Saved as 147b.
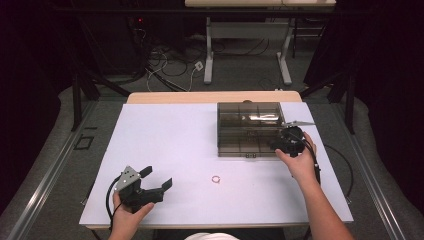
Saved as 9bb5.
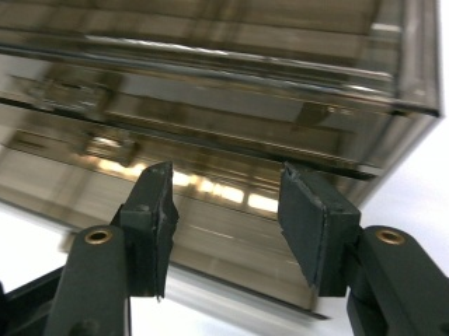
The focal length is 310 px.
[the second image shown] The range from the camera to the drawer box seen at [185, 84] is 9 centimetres.
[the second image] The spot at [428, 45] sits 9 centimetres from the camera.
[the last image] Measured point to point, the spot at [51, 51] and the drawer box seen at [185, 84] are 5 centimetres apart.
